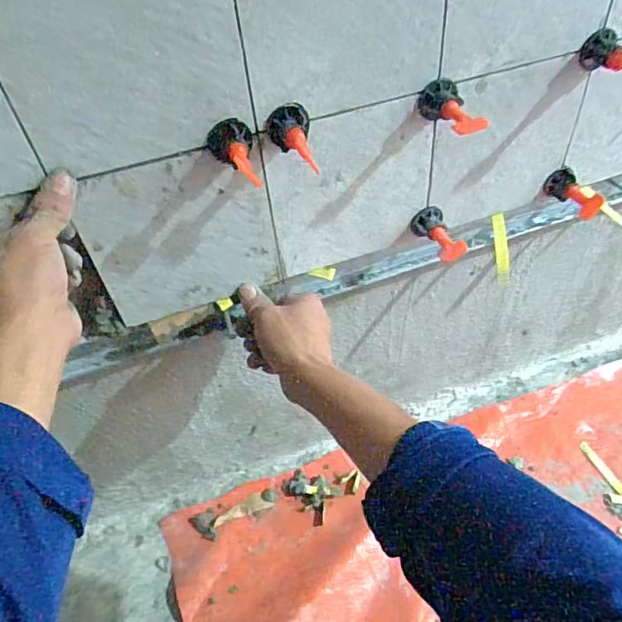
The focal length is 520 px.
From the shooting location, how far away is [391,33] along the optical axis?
1.238ft

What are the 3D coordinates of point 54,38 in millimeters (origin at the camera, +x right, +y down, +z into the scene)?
(-152, -161, 307)

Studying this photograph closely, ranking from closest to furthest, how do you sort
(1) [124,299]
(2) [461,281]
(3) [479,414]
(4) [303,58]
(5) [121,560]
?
1. (4) [303,58]
2. (1) [124,299]
3. (2) [461,281]
4. (5) [121,560]
5. (3) [479,414]

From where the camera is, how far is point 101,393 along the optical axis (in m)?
0.55

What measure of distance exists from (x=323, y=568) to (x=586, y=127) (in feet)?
1.94

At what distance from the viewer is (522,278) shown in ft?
2.22

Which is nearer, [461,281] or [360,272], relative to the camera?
[360,272]

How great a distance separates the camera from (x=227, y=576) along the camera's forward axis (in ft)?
2.24

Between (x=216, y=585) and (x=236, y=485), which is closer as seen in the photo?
(x=216, y=585)

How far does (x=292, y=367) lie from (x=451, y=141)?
0.785ft

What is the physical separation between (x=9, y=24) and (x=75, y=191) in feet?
0.34

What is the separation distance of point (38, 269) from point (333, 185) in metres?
0.24

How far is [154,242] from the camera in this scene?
42.0 cm

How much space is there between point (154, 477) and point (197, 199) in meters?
0.44

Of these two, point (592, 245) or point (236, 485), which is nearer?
point (592, 245)

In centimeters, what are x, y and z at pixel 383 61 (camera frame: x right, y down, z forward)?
(5.4, -18.6, 38.9)

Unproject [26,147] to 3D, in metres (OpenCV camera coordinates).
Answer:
(-0.186, -0.106, 0.339)

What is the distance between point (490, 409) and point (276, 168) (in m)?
0.56

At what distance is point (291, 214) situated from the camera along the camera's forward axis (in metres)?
0.45

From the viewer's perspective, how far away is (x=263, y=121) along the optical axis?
383 mm

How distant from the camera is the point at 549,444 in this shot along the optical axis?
0.77m

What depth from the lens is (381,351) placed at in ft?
2.22

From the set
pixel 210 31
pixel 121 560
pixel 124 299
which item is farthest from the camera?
pixel 121 560
